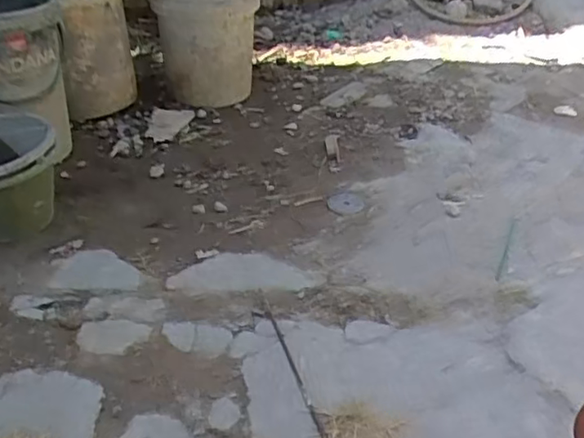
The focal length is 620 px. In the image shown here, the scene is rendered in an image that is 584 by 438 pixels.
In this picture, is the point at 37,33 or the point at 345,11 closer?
the point at 37,33

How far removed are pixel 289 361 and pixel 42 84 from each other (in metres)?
0.800

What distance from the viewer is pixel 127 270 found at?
3.629ft

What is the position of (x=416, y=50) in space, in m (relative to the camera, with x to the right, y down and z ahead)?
(0.417, -0.564, 2.075)

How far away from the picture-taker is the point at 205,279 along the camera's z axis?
43.56 inches

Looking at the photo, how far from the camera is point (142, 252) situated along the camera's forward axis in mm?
1164

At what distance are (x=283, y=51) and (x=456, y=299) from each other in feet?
3.994

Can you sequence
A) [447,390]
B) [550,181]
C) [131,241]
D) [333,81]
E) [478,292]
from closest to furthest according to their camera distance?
[447,390] → [478,292] → [131,241] → [550,181] → [333,81]

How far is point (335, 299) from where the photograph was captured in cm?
107.9

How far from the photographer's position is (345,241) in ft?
4.041

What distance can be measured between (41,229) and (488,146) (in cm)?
106.1

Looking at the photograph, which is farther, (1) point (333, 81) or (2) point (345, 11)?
(2) point (345, 11)

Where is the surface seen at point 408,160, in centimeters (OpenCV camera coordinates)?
(28.3, -14.2, 150.7)

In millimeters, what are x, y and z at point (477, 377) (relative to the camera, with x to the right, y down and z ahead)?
(275, 236, 924)

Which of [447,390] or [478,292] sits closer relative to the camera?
[447,390]

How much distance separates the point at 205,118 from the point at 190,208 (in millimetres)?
386

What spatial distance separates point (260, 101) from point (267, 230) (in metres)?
0.584

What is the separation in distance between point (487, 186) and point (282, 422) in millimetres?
805

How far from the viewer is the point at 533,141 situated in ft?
5.152

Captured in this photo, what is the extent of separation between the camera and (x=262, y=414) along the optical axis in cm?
85.3

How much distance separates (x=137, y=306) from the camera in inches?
40.58

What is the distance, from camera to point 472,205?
136.0cm

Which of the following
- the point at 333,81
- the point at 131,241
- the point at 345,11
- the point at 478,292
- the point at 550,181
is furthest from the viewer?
the point at 345,11
